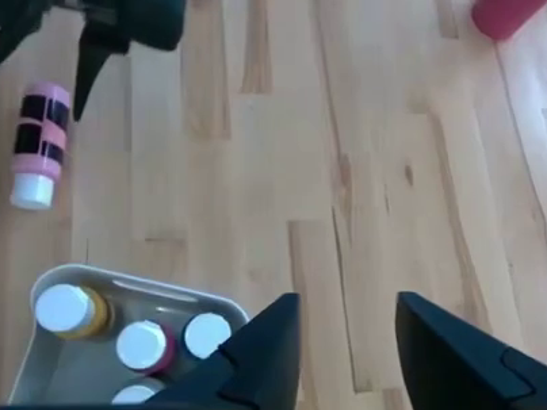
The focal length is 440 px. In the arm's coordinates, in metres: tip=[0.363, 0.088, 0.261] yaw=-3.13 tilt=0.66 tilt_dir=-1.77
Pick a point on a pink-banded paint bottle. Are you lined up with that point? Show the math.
Pink-banded paint bottle: at (42, 126)
Going straight down, the gripper lands at: (274, 353)
Gap right in the picture ≈ -0.189 m
Gap up in the picture ≈ 0.165 m
Picture right, in the arm's axes = (cos(yaw), sin(yaw)) = (cos(-3.13), sin(-3.13)) = (-1.000, -0.012)
Picture up, in the arm's axes = (-sin(yaw), cos(yaw)) = (0.012, -1.000)
Move = gap right × picture right + gap up × picture up = -0.189 × (-1.000, -0.012) + 0.165 × (0.012, -1.000) = (0.191, -0.163) m
Target = tip + move = (0.363, 0.088) + (0.191, -0.163) = (0.554, -0.075) m
Distance to move = √(0.191² + (-0.163)²) = 0.251 m
Lined up (within 0.02 m)? 0.251 ≥ 0.02, so no
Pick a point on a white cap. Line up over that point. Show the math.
White cap: at (207, 329)
Going straight down, the gripper lands at: (274, 353)
Gap right in the picture ≈ -0.048 m
Gap up in the picture ≈ 0.010 m
Picture right, in the arm's axes = (cos(yaw), sin(yaw)) = (cos(-3.13), sin(-3.13)) = (-1.000, -0.012)
Picture up, in the arm's axes = (-sin(yaw), cos(yaw)) = (0.012, -1.000)
Move = gap right × picture right + gap up × picture up = -0.048 × (-1.000, -0.012) + 0.010 × (0.012, -1.000) = (0.048, -0.009) m
Target = tip + move = (0.363, 0.088) + (0.048, -0.009) = (0.411, 0.079) m
Distance to move = √(0.048² + (-0.009)²) = 0.049 m
Lined up to begin with (within 0.02 m)? 0.049 ≥ 0.02, so no
